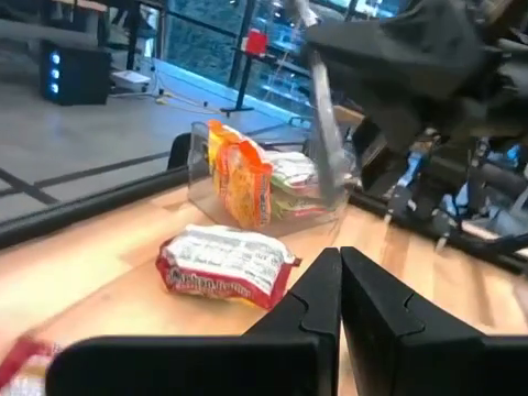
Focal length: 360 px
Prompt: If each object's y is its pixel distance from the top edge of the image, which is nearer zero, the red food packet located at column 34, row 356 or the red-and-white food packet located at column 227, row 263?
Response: the red-and-white food packet

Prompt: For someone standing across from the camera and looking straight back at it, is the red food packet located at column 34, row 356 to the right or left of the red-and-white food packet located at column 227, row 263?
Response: right

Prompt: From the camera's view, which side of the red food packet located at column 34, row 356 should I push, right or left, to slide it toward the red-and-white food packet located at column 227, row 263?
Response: left

